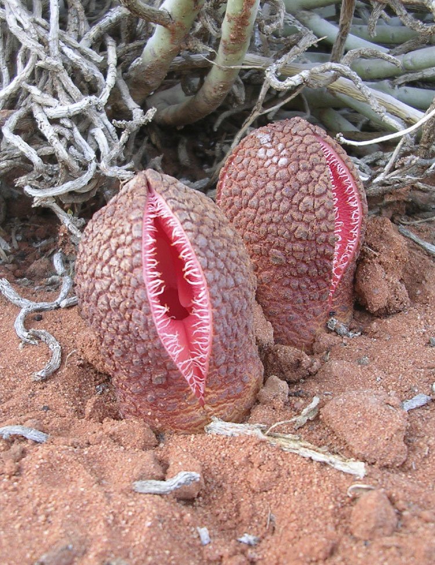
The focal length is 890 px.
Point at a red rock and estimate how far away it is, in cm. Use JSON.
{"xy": [369, 425], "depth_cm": 27.5}
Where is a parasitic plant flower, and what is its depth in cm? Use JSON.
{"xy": [171, 305], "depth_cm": 29.4}
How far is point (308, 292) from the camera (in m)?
0.334
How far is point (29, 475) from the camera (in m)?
0.260
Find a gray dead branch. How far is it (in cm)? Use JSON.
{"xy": [287, 445], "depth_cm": 27.4}
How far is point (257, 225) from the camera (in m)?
0.321
